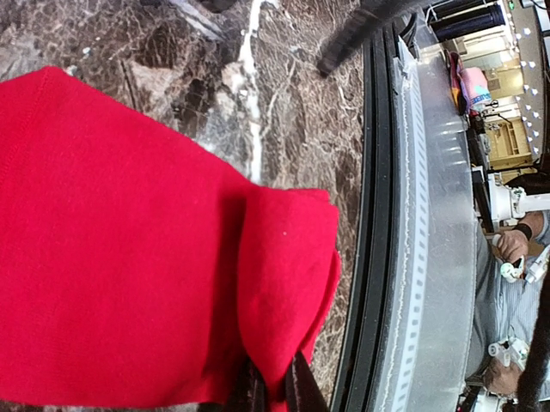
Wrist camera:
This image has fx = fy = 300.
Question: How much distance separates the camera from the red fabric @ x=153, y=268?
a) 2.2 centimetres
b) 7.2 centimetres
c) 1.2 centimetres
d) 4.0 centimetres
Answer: b)

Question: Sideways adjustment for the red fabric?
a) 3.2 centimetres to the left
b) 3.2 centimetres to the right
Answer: a)

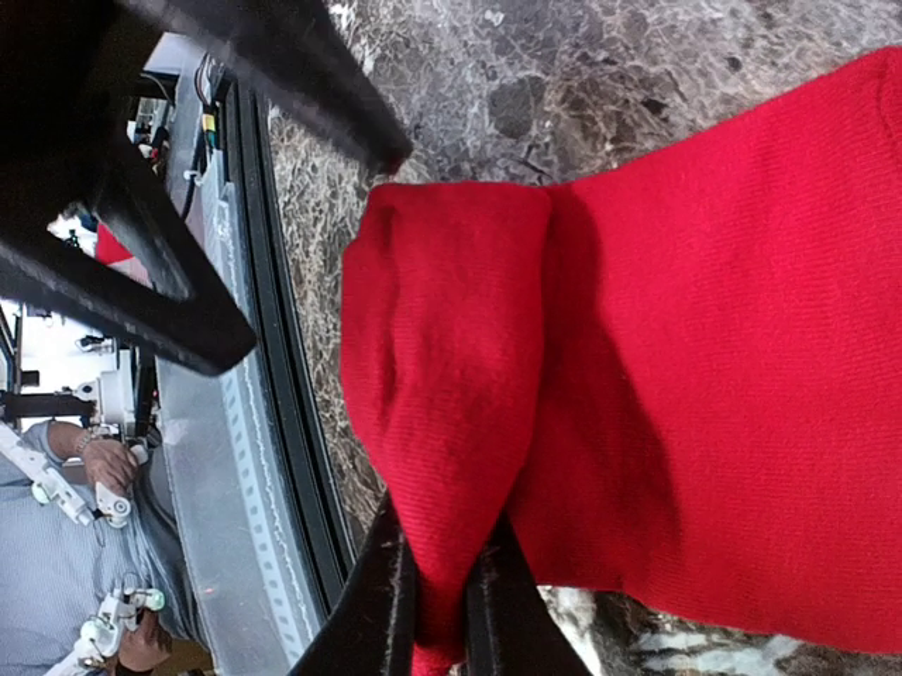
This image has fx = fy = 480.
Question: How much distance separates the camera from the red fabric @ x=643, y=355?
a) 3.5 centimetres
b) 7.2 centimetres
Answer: b)

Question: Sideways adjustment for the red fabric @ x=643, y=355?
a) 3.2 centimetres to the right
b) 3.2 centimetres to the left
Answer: a)

